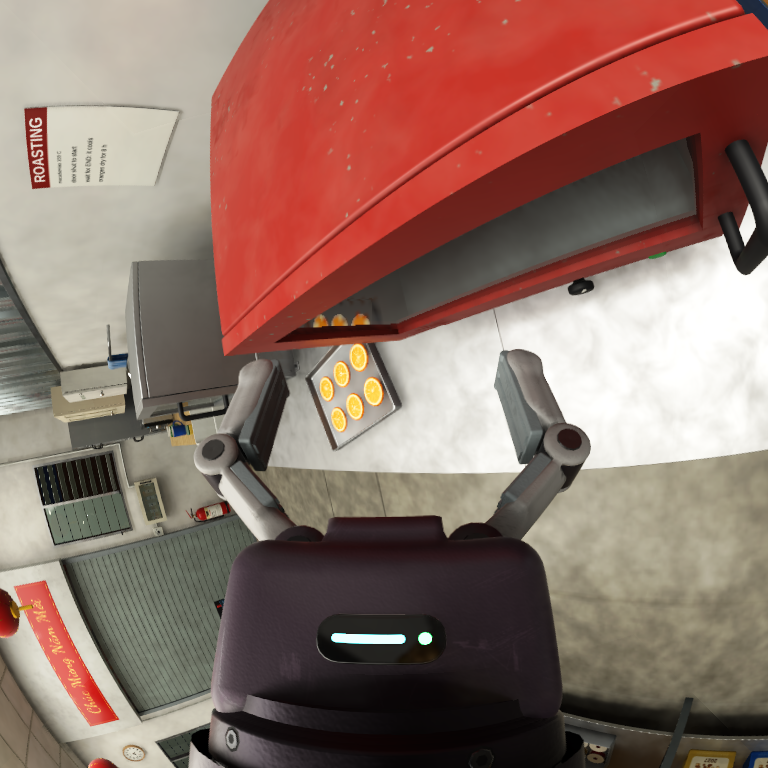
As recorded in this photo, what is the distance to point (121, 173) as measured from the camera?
1.823 feet

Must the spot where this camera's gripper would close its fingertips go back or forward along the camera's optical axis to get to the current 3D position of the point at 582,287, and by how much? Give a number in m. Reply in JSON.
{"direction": "forward", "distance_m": 0.239}

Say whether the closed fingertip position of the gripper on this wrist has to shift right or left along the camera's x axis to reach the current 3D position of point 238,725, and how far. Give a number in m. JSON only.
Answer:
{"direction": "left", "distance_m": 0.021}

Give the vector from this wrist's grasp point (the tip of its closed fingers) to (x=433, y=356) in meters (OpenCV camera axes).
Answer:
(0.082, -0.042, 0.506)

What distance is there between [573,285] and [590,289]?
2.1 cm

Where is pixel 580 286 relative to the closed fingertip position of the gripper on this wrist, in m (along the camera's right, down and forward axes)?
(0.215, -0.103, 0.240)

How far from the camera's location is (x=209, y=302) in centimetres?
85.0

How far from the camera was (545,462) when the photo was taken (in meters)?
0.081

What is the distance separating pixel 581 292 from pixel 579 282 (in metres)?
0.017

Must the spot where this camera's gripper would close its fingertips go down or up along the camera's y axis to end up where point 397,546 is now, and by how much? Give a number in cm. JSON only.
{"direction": "down", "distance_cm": 3.2}

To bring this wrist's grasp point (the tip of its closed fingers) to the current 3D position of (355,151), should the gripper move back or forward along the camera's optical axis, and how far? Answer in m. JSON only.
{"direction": "forward", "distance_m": 0.051}

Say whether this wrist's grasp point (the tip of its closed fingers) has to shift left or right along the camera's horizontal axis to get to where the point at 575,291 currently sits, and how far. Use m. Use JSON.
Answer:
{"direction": "right", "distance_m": 0.212}

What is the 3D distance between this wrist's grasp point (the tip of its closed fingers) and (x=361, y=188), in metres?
0.110

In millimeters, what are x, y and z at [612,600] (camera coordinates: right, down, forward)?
(922, 873, 1115)

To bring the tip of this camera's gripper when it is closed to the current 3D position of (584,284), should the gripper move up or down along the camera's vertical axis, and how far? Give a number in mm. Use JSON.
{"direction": "up", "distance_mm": 106}

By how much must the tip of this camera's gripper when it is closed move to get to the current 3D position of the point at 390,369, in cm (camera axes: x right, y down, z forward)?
(1.1, -2.3, 58.9)

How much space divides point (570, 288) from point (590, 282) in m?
0.025

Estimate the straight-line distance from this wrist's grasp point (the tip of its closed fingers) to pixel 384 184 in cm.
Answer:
9.9

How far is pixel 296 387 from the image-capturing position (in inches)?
39.24

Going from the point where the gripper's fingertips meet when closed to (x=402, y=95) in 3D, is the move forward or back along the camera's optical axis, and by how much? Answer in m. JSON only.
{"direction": "forward", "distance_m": 0.021}
